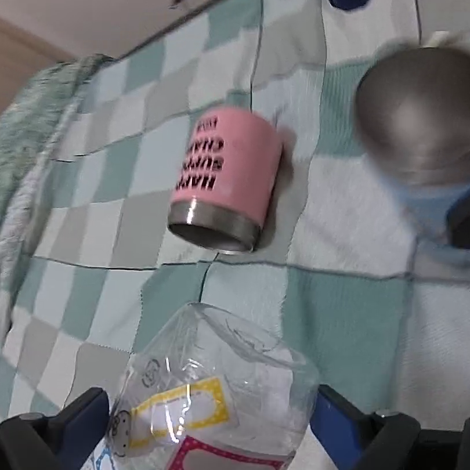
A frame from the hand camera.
**Question:** Set the gripper width for the pink tumbler: how wide is it?
**Answer:** 71 mm

**Question:** For this photo, is the pink tumbler or the steel-topped blue cup closer to the camera?
**Answer:** the steel-topped blue cup

**Question:** In the real world, how long is the pink tumbler?
**Answer:** 114 mm

